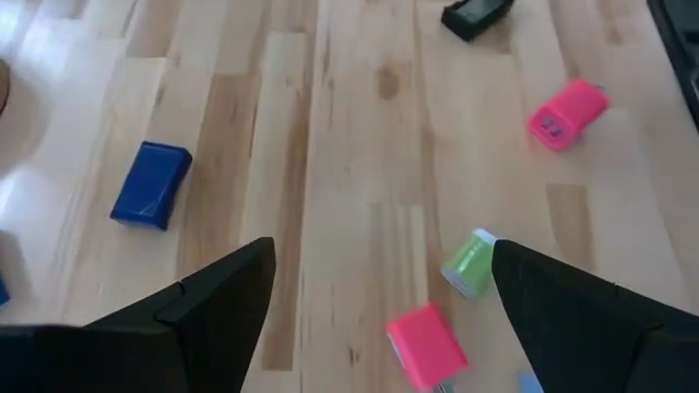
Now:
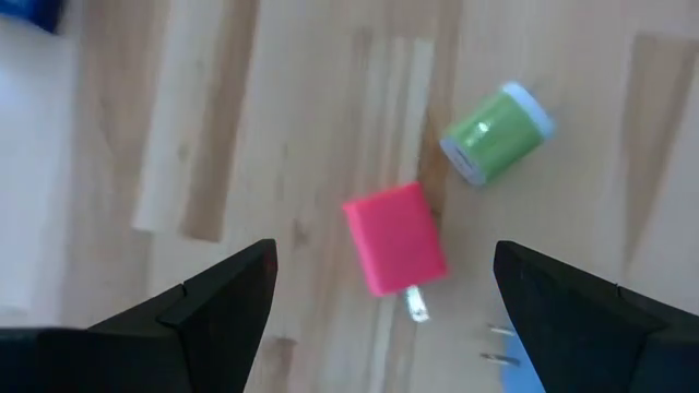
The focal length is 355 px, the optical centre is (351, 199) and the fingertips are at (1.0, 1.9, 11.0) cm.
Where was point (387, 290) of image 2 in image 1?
[427, 383]
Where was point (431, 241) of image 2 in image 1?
[452, 342]
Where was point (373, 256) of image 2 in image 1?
[415, 359]
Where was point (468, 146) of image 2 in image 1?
[460, 272]
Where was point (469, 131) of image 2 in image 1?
[458, 262]
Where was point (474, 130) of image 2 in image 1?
[462, 262]
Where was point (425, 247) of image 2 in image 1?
[449, 346]
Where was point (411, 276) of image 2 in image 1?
[443, 370]
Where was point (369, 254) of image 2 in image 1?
[412, 358]
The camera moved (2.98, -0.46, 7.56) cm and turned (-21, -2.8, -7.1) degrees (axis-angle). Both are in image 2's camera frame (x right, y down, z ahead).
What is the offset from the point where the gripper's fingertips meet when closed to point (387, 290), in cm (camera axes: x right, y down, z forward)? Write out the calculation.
In image 1: (427, 383)
Lens distortion: small
Without the rotation = (427, 383) rotated by (21, 2.8, 7.1) degrees = (422, 248)
Disparity in y = 248 − 290 = -42 px
Pixels from centre = 248 − 199 = 49 px
Depth = (focal length × move down − pixels from centre × move ahead) ÷ disparity = (355 × (-0.46) − 49 × 7.56) ÷ (-42) = (-163.3 − 370.44) ÷ (-42) = -533.74 ÷ (-42) = 12.7 cm
Right of the camera = (x − centre x) × depth ÷ focal length = (387 − 351) × 12.7 ÷ 355 = 1.3 cm
Down from the camera = (y − centre y) × depth ÷ focal length = (290 − 199) × 12.7 ÷ 355 = 3.3 cm
From the fingertips = (right, down, depth) − fingertips = (1.3, 3.3, 12.7) − (1.0, 1.9, 11.0) = (0.3, 1.4, 1.7) cm
Would the fingertips close on that exact spot? no
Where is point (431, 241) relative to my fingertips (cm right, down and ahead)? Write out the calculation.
In image 1: (452, 342)
Lens distortion: small, but the shift is too small to rely on once the turn is undone
Depth ≈ 13.7 cm
Right of the camera = (x − centre x) × depth ÷ focal length = (431 − 351) × 13.7 ÷ 355 = 3.1 cm
Down from the camera = (y − centre y) × depth ÷ focal length = (241 − 199) × 13.7 ÷ 355 = 1.6 cm
From the fingertips = (right, down, depth) − fingertips = (3.1, 1.6, 13.7) − (1.0, 1.9, 11.0) = (2.1, -0.3, 2.7) cm
Would the fingertips close on that exact spot? no
